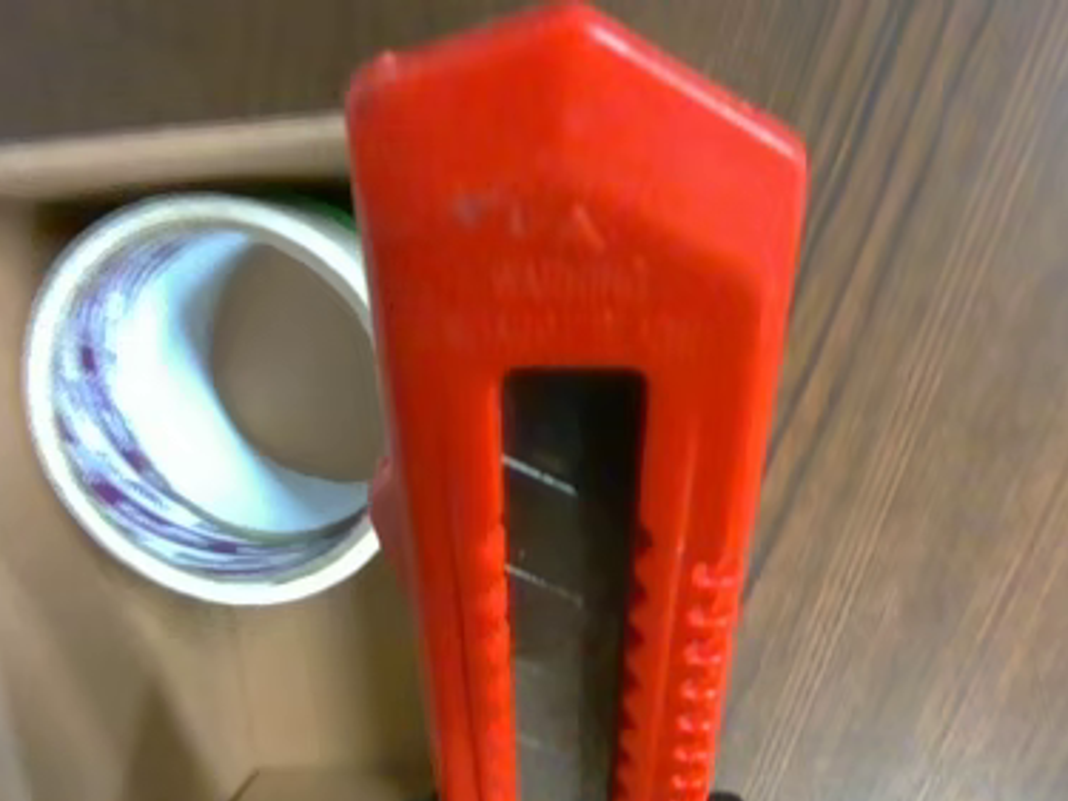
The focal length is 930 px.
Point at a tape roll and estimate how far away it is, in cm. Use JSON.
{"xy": [240, 528], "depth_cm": 23.4}
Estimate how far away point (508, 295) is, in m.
0.055
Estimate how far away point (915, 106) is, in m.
0.239
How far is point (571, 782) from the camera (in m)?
0.079
